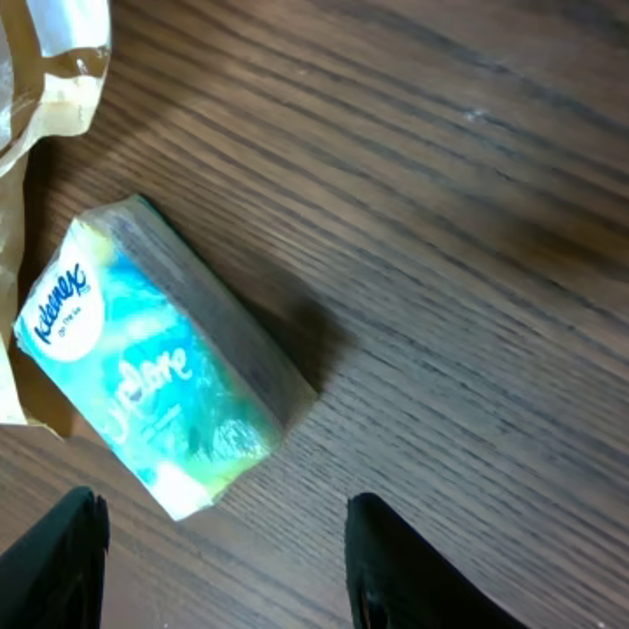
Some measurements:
- Give me the width of the packet at (x=137, y=332), please.
a) 3.8 centimeters
b) 2.0 centimeters
c) 7.2 centimeters
- c
- What's the camera depth reading for the packet at (x=137, y=332)?
a) 13.9 centimeters
b) 7.6 centimeters
- a
